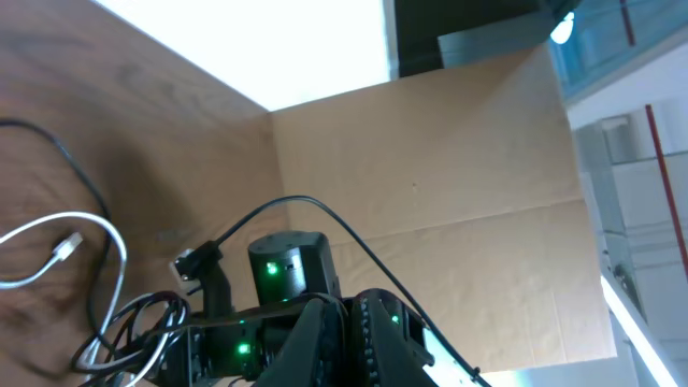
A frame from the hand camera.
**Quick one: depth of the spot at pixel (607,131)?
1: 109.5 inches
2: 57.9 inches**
1

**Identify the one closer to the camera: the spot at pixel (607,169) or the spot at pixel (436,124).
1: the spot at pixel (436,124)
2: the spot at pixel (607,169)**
1

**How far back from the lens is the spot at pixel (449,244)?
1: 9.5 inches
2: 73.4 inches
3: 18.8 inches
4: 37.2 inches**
4

